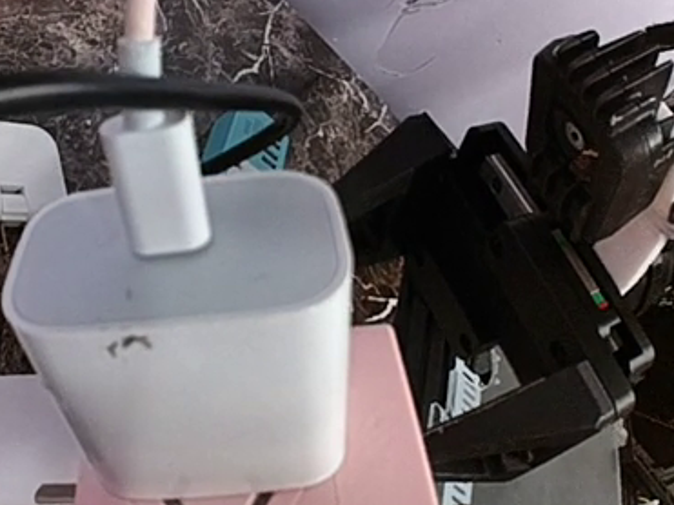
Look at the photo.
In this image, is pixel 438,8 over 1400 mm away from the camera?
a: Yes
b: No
b: No
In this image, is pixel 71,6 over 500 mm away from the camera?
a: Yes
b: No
b: No
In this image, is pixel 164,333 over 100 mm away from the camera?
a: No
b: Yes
a: No
